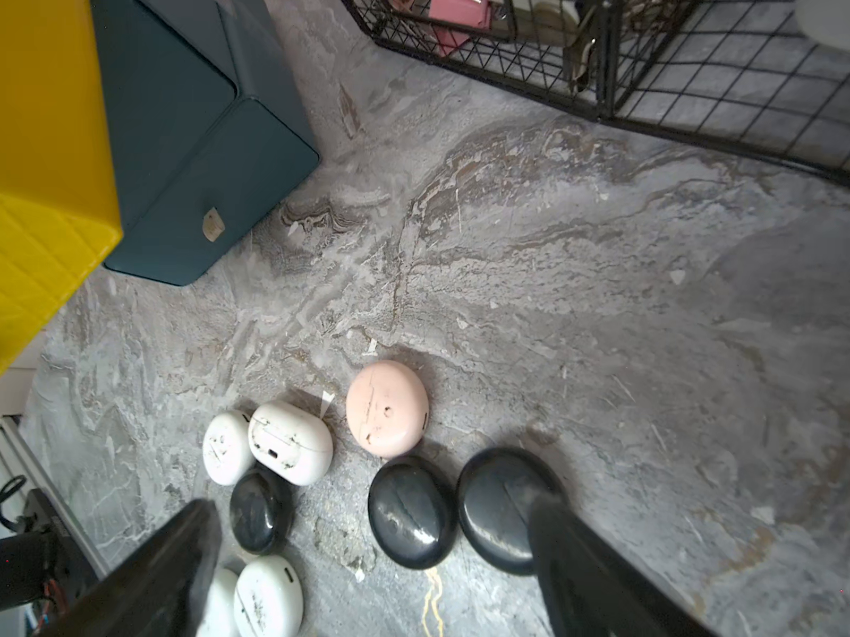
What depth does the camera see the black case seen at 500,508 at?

Looks like 0.156m.

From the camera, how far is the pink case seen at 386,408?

It's roughly 0.194m from the lens.

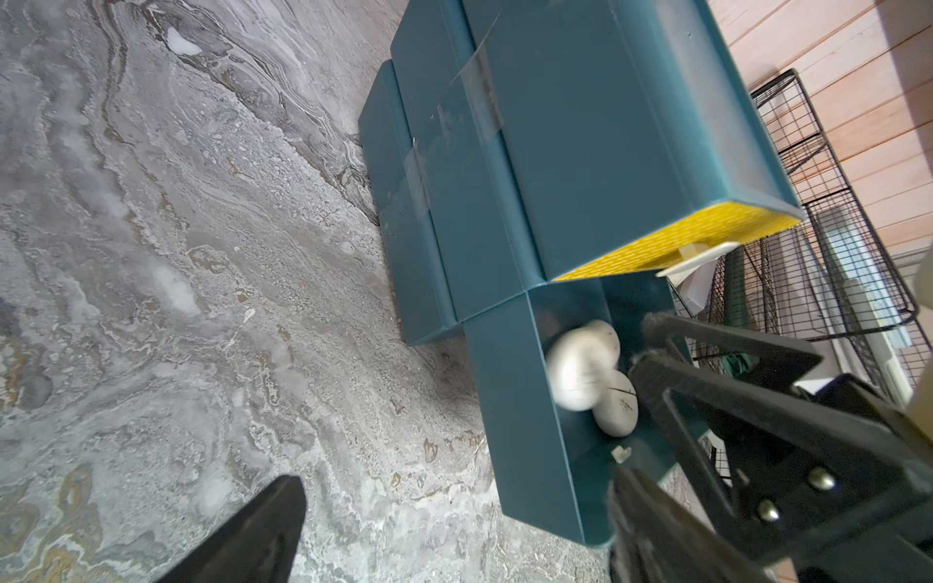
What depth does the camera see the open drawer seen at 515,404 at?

Looks like 0.182m.

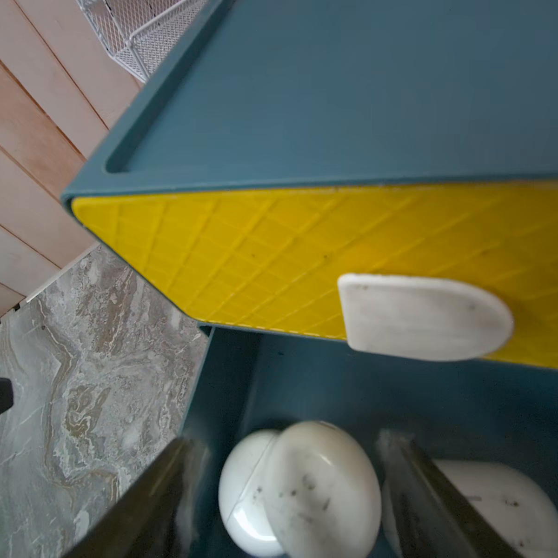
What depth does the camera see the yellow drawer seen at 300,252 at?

Looks like 0.076m.

